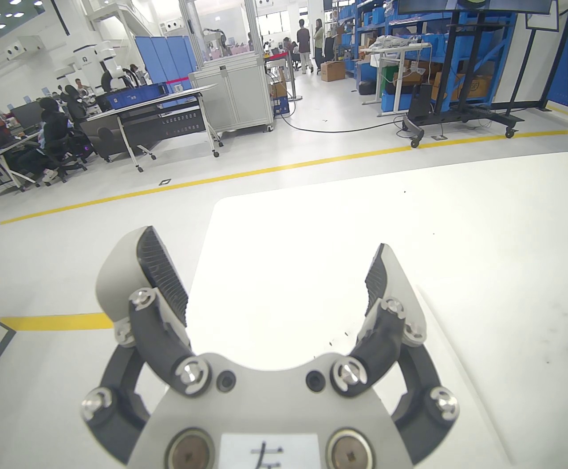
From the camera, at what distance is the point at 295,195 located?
18.85 inches

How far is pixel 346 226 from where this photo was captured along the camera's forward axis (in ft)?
1.279

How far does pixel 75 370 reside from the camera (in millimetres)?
1025

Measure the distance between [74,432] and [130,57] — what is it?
837.4 cm

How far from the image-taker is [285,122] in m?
3.228

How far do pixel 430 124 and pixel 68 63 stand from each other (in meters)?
4.961

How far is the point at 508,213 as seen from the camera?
1.136ft

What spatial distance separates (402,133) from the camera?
230.6 cm

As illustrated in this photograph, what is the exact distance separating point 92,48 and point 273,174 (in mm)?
3386

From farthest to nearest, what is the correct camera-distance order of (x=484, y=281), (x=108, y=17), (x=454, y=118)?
(x=108, y=17) > (x=454, y=118) > (x=484, y=281)

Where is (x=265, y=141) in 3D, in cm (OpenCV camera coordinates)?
(-14.5, -126.6, 281.8)

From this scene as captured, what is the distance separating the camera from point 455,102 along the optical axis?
2.331 metres

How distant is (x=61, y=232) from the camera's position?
6.629ft

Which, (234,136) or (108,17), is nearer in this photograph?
(234,136)

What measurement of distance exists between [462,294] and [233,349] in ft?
1.019

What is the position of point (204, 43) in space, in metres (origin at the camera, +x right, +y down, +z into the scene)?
(-0.898, -2.406, 2.516)

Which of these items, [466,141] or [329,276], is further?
[466,141]
